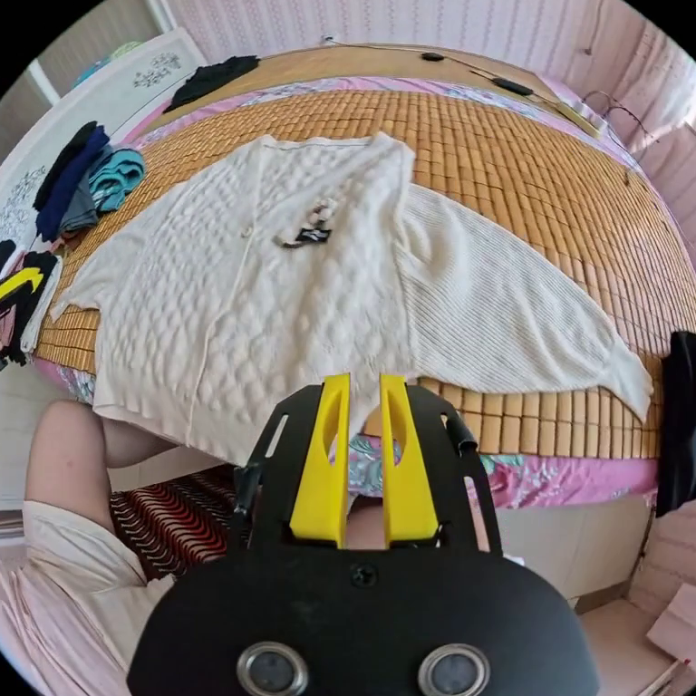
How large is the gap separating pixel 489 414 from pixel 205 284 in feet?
1.408

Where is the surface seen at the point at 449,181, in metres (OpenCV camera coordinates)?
(0.171, -0.298, 0.378)

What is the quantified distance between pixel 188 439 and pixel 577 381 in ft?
1.763

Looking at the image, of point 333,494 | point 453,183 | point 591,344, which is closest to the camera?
point 333,494

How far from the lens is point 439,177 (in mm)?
383

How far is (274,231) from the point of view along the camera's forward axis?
0.364 m

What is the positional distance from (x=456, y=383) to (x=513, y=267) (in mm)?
195

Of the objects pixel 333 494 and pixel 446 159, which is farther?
pixel 446 159

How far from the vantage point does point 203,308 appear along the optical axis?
337mm

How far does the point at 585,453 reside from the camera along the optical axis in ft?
0.730

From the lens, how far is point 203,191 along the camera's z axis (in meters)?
0.444

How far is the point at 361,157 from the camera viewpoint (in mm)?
414

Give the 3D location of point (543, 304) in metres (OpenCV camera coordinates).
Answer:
(0.265, -0.067, 0.285)

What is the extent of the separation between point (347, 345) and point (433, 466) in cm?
23.3

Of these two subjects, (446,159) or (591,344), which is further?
(446,159)

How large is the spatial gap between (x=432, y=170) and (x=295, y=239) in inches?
11.10

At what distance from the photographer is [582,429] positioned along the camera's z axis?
23.3cm

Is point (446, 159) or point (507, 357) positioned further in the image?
point (446, 159)

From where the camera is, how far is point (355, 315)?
30.7 centimetres

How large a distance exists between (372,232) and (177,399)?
0.356 metres

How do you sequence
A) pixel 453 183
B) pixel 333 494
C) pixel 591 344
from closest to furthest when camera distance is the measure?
1. pixel 333 494
2. pixel 591 344
3. pixel 453 183

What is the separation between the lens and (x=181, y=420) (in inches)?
11.91

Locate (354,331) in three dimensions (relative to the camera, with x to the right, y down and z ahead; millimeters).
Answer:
(8, -20, 302)
